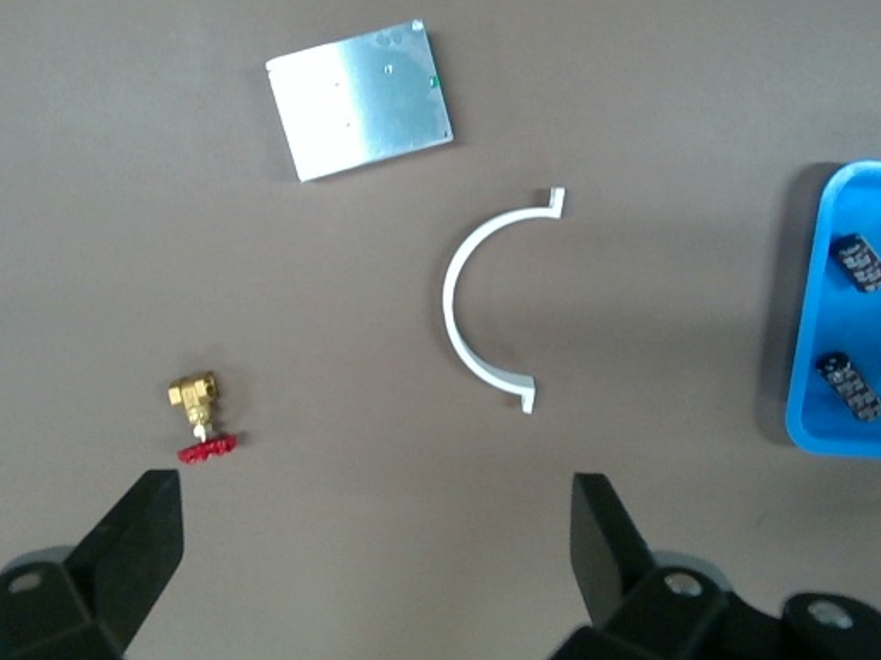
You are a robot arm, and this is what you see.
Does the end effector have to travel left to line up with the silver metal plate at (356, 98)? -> yes
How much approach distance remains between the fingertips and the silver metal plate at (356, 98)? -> Roughly 38.6 cm.
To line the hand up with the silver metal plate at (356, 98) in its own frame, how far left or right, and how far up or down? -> Left by 4.0 cm; up by 15.8 cm.
